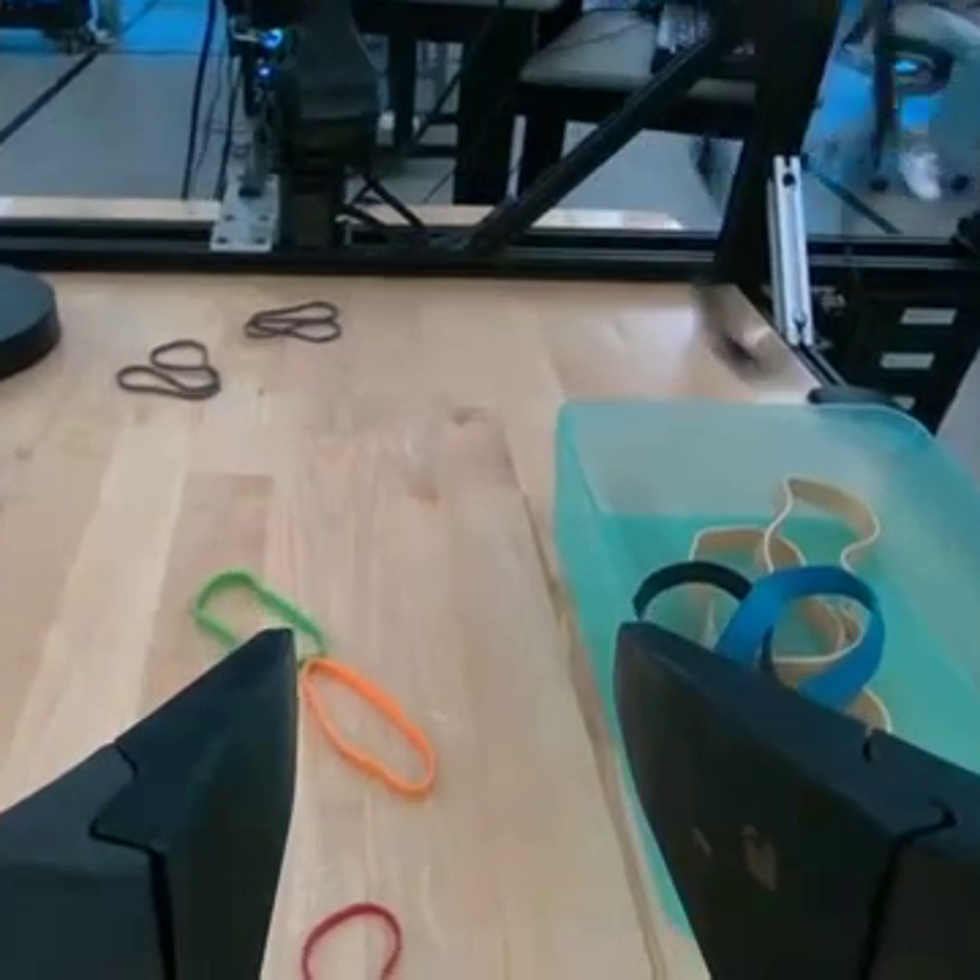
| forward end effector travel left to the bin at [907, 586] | 11.4 inches. |
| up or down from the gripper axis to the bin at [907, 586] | Down. |
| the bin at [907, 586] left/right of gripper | Right. |
